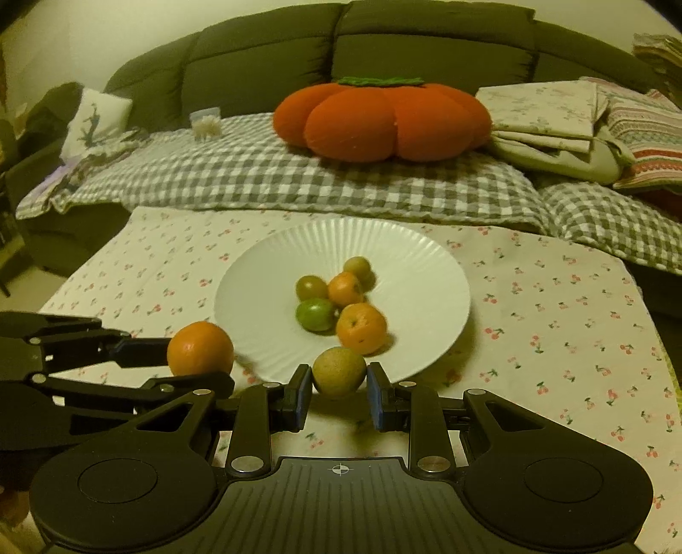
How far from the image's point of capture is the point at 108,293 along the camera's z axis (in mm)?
330

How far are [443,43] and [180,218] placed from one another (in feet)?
2.61

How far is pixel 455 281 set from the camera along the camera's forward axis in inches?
10.04

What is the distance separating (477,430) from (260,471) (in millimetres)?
55

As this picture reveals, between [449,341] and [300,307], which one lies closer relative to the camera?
[449,341]

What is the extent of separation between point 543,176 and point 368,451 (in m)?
0.57

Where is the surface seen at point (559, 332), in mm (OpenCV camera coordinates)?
(206, 36, 249)

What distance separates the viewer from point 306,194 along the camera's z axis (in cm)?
42.2

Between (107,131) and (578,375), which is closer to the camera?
(578,375)

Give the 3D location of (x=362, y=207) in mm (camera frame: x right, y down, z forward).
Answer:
(26, -113, 402)

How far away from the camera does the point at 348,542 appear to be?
0.04 metres

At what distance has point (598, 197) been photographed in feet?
1.20

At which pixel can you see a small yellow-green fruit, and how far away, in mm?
(339, 371), 134 mm

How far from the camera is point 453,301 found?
0.789 feet

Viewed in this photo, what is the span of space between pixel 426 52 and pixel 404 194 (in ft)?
2.01

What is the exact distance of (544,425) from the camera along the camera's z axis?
62 mm

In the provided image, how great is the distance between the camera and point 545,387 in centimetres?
20.9

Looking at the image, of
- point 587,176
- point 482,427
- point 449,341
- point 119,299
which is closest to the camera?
point 482,427
